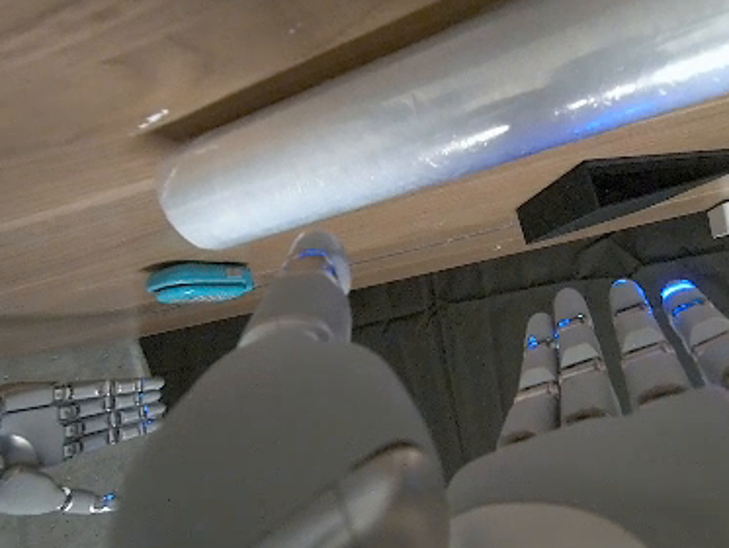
How far does the wrap at column 626, row 83 lie from the point of view of this shot?
A) 12.5 cm
B) 8.2 cm
C) 19.0 cm
A
Which has the larger depth value, the spot at column 452, row 91 or the spot at column 438, row 263?
A) the spot at column 438, row 263
B) the spot at column 452, row 91
A
From where this photo was taken, how far away is the spot at column 61, row 235?
A) 33.8 cm
B) 53.7 cm
C) 21.3 cm
A
nearer the camera? the spot at column 0, row 376 or the spot at column 372, row 171
A) the spot at column 372, row 171
B) the spot at column 0, row 376
A
What's the camera depth reading for the spot at column 18, row 545?
A) 62.2 cm
B) 97.4 cm
B
